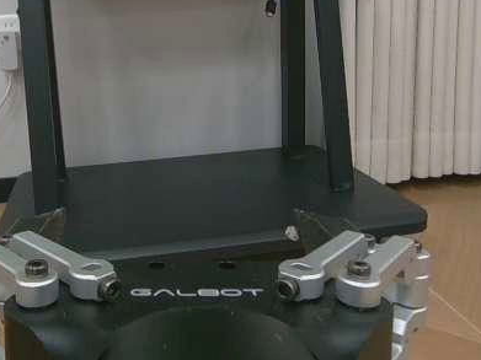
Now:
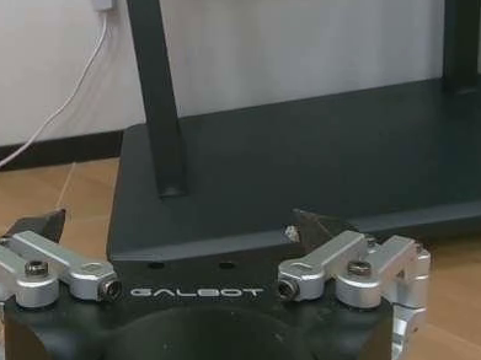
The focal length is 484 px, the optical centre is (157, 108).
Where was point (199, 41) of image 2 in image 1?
[91, 103]
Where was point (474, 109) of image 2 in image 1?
[297, 170]
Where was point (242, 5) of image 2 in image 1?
[128, 76]
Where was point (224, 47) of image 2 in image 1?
[111, 110]
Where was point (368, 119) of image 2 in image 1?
[219, 174]
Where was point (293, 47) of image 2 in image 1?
[168, 114]
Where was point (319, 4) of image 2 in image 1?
[189, 81]
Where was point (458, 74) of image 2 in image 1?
[291, 143]
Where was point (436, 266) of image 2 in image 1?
hidden
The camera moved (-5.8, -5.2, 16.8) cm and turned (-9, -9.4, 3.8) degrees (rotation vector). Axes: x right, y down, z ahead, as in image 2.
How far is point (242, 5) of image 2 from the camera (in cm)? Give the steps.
Same point in image 1: (128, 76)
Lens distortion: small
Without the rotation = (128, 76) rotated by (9, 9.4, -3.8) degrees = (203, -3)
Shift in x = 203 − 242 = -39 px
Pixels from centre = 203 − 157 = 46 px
Depth = (focal length × move right − pixels from centre × move ahead) / shift = (484 × (-5.8) − 46 × 16.8) / (-39) = (-2807.2 − 772.8) / (-39) = -3580 / (-39) = 91.8 cm
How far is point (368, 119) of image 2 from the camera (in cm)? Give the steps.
Same point in image 1: (219, 174)
Lens distortion: small
Without the rotation = (219, 174) rotated by (9, 9.4, -3.8) degrees = (303, 91)
Shift in x = 303 − 368 = -65 px
Pixels from centre = 303 − 157 = 146 px
Depth = (focal length × move right − pixels from centre × move ahead) / shift = (484 × (-5.8) − 146 × 16.8) / (-65) = (-2807.2 − 2452.8) / (-65) = -5260 / (-65) = 80.9 cm
